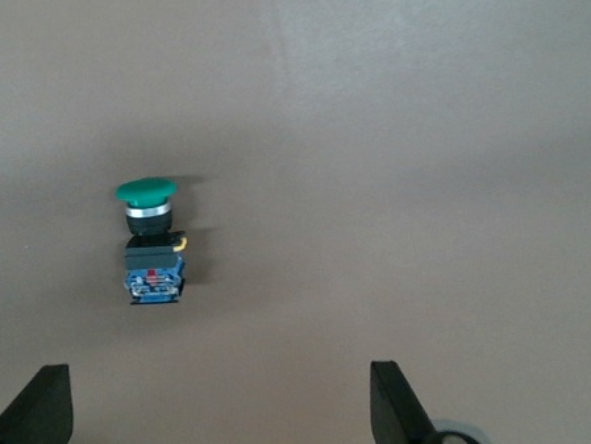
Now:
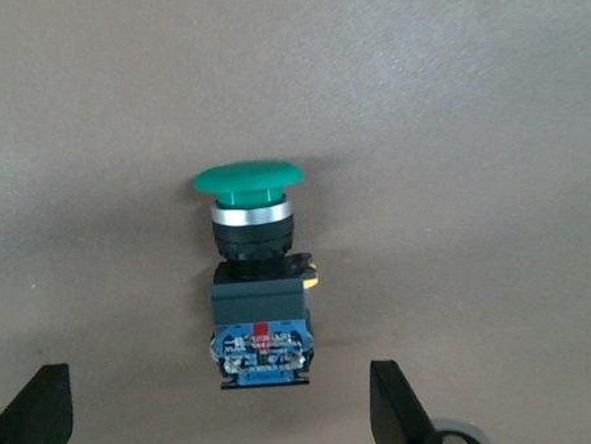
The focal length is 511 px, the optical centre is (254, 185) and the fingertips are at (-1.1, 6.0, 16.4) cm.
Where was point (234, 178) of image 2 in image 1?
[137, 191]
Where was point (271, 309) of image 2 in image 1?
[158, 261]
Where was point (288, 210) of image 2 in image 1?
[168, 207]
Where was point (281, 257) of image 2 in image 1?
[163, 233]
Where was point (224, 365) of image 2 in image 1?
[132, 292]
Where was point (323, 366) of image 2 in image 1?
[188, 293]
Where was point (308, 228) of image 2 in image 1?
[181, 216]
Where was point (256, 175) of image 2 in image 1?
[149, 190]
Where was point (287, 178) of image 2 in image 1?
[167, 191]
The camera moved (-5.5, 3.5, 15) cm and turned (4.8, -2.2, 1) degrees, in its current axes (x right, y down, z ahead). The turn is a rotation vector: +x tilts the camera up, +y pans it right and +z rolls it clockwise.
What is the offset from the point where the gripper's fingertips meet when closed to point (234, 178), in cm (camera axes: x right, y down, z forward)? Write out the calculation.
Same point in image 1: (137, 191)
Lens distortion: small
With the camera's turn undone = (137, 191) rotated by (-4.8, 2.2, -1) degrees = (157, 236)
Shift in x = 157 − 234 = -77 px
Pixels from centre = 157 − 254 = -97 px
Depth = (focal length × move right − pixels from centre × move ahead) / shift = (511 × (-5.5) − (-97) × 15) / (-77) = (-2810.5 − (-1455)) / (-77) = -1355.5 / (-77) = 17.6 cm
Right of the camera = (x − centre x) × depth / focal length = (234 − 254) × 17.6 / 511 = -0.7 cm
Down from the camera = (y − centre y) × depth / focal length = (178 − 185) × 17.6 / 511 = -0.2 cm
From the fingertips = (right, down, depth) − fingertips = (-0.7, -0.2, 17.6) − (-1.1, 6.0, 16.4) = (0.4, -6.2, 1.2) cm
Is that point where the fingertips would close? no
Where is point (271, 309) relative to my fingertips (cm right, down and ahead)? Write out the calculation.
Same point in image 1: (158, 261)
Lens distortion: small
With the camera's turn undone = (158, 261) rotated by (-4.8, 2.2, -1) degrees = (179, 306)
Shift in x = 179 − 271 = -92 px
Pixels from centre = 179 − 254 = -75 px
Depth = (focal length × move right − pixels from centre × move ahead) / shift = (511 × (-5.5) − (-75) × 15) / (-92) = (-2810.5 − (-1125)) / (-92) = -1685.5 / (-92) = 18.3 cm
Right of the camera = (x − centre x) × depth / focal length = (271 − 254) × 18.3 / 511 = 0.6 cm
Down from the camera = (y − centre y) × depth / focal length = (309 − 185) × 18.3 / 511 = 4.4 cm
From the fingertips = (right, down, depth) − fingertips = (0.6, 4.4, 18.3) − (-1.1, 6.0, 16.4) = (1.7, -1.6, 1.9) cm
Is that point where the fingertips would close? no
